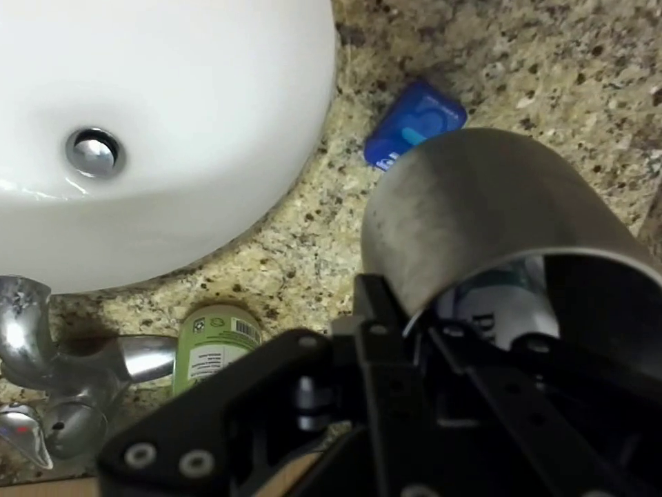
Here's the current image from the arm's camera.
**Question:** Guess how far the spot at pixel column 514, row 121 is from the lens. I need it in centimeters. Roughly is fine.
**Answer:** ~33 centimeters

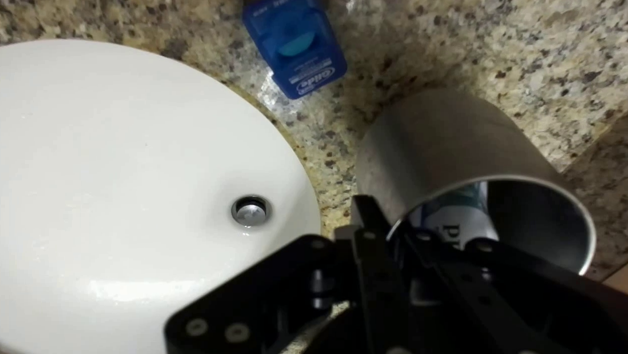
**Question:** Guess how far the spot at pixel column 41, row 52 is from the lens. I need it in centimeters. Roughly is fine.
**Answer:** ~21 centimeters

